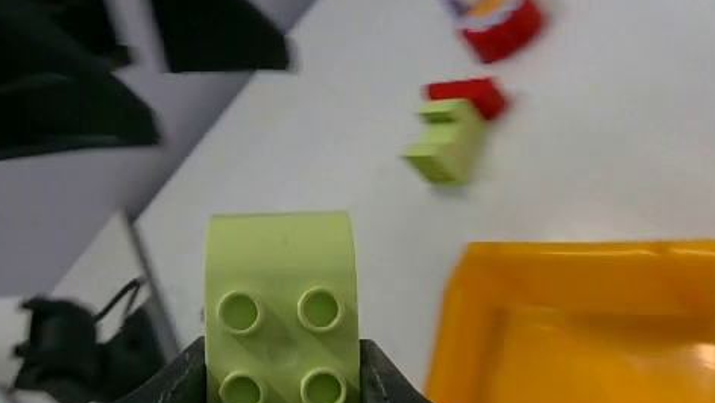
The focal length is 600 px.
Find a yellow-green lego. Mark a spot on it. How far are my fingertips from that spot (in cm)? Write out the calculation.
Where the fingertips would meet: at (287, 349), depth ≈ 14.9 cm
Yellow-green lego: at (283, 286), depth ≈ 12.4 cm
Forward = object depth - fingertip depth = 12.4 - 14.9 = -2.5 cm
Right of the fingertips ≈ 0.0 cm
Down from the fingertips ≈ -1.6 cm
Straight-line distance = sqrt(forward^2 + right^2 + down^2) = sqrt((-2.5)^2 + 0.0^2 + (-1.6)^2) = 3.0 cm
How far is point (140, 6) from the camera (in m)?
0.689
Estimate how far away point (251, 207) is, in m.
0.643
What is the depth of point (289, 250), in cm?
12.6
